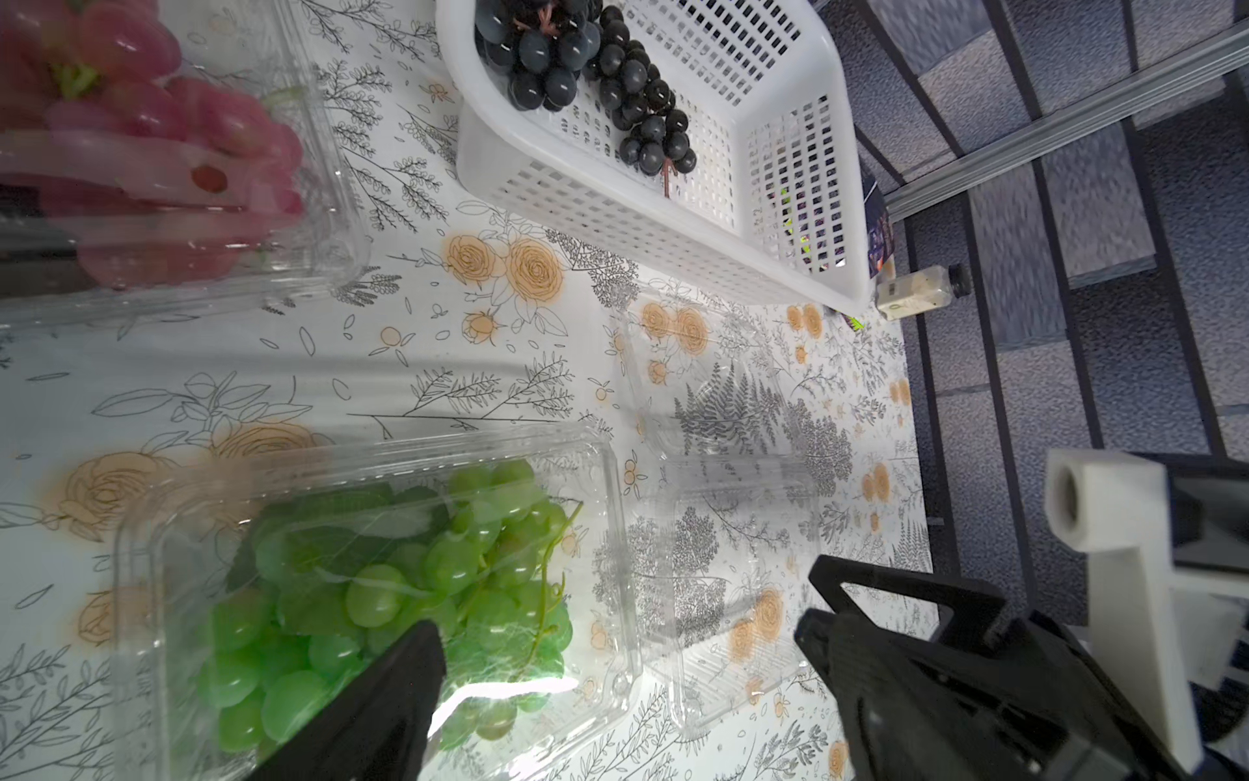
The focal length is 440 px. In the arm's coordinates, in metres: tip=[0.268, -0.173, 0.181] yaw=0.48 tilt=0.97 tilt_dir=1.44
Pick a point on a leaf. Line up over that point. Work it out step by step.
Leaf: at (145, 399)
Spot straight below the gripper: (468, 587)
Offset right in the picture ≈ -0.105 m
Offset up in the picture ≈ 0.065 m
Picture right, in the arm's axes = (cos(yaw), sin(yaw)) = (cos(0.48), sin(0.48)) = (0.887, 0.462)
Picture up, in the arm's axes = (-sin(yaw), cos(yaw)) = (-0.462, 0.887)
Move = offset right · picture right + offset up · picture up = -0.105 · (0.887, 0.462) + 0.065 · (-0.462, 0.887) = (-0.123, 0.009) m
Target = tip + move = (0.268, -0.173) + (-0.123, 0.009) = (0.145, -0.164) m
Length of the move = √((-0.123)² + 0.009²) = 0.123 m
Lined up already (within 0.02 m)? 0.123 ≥ 0.02, so no
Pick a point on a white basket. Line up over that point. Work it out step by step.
White basket: at (778, 191)
Spot straight below the gripper: (468, 587)
Offset right in the picture ≈ 0.270 m
Offset up in the picture ≈ 0.307 m
Picture right, in the arm's axes = (cos(yaw), sin(yaw)) = (cos(0.48), sin(0.48)) = (0.887, 0.462)
Picture up, in the arm's axes = (-sin(yaw), cos(yaw)) = (-0.462, 0.887)
Move = offset right · picture right + offset up · picture up = 0.270 · (0.887, 0.462) + 0.307 · (-0.462, 0.887) = (0.098, 0.397) m
Target = tip + move = (0.268, -0.173) + (0.098, 0.397) = (0.366, 0.224) m
Length of the move = √(0.098² + 0.397²) = 0.409 m
Lined up already (within 0.02 m)? 0.409 ≥ 0.02, so no
